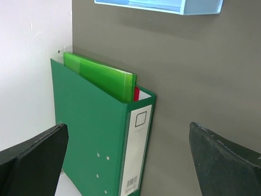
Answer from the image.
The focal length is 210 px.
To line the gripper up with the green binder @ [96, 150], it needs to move 5.9 cm to the left.
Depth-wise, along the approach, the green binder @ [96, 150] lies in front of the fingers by 10.7 cm.
